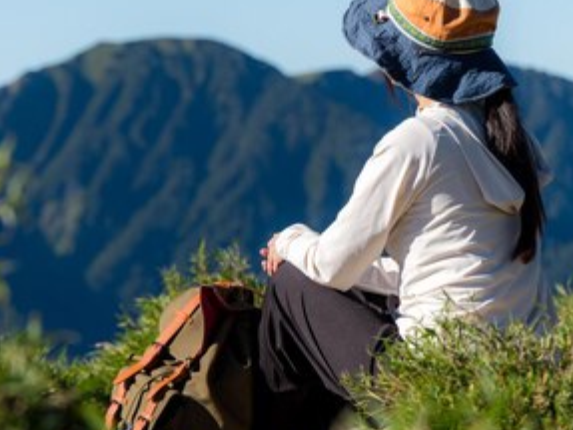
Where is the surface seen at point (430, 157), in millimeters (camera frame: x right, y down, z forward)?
(604, -245, 5623)

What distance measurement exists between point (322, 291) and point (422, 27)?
4.29 feet

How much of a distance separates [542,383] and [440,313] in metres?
0.85

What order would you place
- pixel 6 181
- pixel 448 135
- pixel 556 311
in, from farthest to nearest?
pixel 556 311 → pixel 448 135 → pixel 6 181

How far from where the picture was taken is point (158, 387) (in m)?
6.33

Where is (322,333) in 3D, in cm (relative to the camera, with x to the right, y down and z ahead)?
(17, 55, 623)

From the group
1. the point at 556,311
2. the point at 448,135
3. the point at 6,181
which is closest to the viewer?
the point at 6,181

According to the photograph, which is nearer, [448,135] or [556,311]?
[448,135]

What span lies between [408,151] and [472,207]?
408mm

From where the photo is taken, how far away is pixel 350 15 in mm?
6308

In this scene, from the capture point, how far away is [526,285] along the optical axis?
6005mm

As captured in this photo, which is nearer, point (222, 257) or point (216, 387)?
point (216, 387)

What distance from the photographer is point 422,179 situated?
5.65 m

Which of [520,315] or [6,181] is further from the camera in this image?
[520,315]

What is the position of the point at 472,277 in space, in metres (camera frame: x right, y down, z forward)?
(0.80, 0.27, 5.81)

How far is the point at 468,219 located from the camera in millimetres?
5783

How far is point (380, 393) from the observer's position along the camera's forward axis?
18.2 ft

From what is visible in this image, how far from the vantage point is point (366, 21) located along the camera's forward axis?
616 centimetres

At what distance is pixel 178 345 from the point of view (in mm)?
6597

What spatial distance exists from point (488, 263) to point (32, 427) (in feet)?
10.6

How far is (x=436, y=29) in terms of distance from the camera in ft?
19.2

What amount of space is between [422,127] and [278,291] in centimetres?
125

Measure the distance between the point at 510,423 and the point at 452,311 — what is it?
1.05 m
